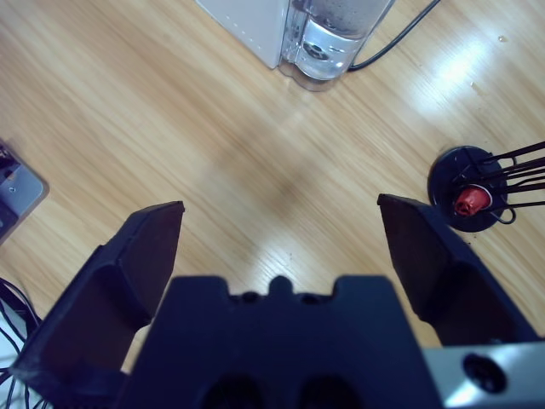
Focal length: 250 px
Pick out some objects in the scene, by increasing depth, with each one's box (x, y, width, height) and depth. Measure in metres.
- white coffee machine: [197, 0, 198, 90], 0.237 m
- gray metal device: [0, 142, 49, 101], 0.258 m

